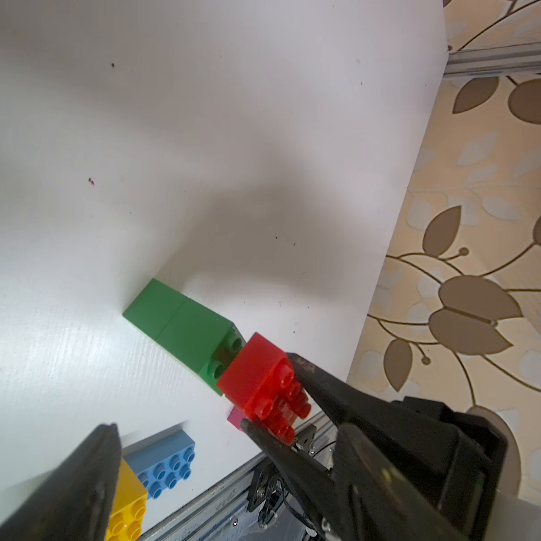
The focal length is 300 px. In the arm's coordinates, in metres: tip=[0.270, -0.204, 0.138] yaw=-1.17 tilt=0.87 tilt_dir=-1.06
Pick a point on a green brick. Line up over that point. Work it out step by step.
Green brick: pixel (197, 335)
Where the gripper would land: (62, 311)
Error right in the image ~ 0.045 m
Error up in the image ~ -0.012 m
Image right, in the arm's axes = (cos(yaw), sin(yaw)) = (cos(-1.17), sin(-1.17)) = (0.390, -0.921)
Image up, in the arm's axes = (-sin(yaw), cos(yaw)) = (0.921, 0.390)
Move = error right * image right + error up * image up = 0.045 * (0.390, -0.921) + (-0.012) * (0.921, 0.390) = (0.006, -0.046) m
New position = tip + move = (0.270, -0.204) + (0.006, -0.046) = (0.276, -0.250) m
Distance to move = sqrt(0.006**2 + (-0.046)**2) = 0.046 m
Lined up already (within 0.02 m)? 0.046 >= 0.02, so no
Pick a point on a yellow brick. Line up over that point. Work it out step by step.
Yellow brick: pixel (130, 494)
Where the gripper would land: (62, 311)
Error right in the image ~ 0.007 m
Error up in the image ~ -0.124 m
Image right, in the arm's axes = (cos(yaw), sin(yaw)) = (cos(-1.17), sin(-1.17)) = (0.390, -0.921)
Image up, in the arm's axes = (-sin(yaw), cos(yaw)) = (0.921, 0.390)
Move = error right * image right + error up * image up = 0.007 * (0.390, -0.921) + (-0.124) * (0.921, 0.390) = (-0.111, -0.055) m
New position = tip + move = (0.270, -0.204) + (-0.111, -0.055) = (0.159, -0.259) m
Distance to move = sqrt((-0.111)**2 + (-0.055)**2) = 0.124 m
Lined up already (within 0.02 m)? 0.124 >= 0.02, so no
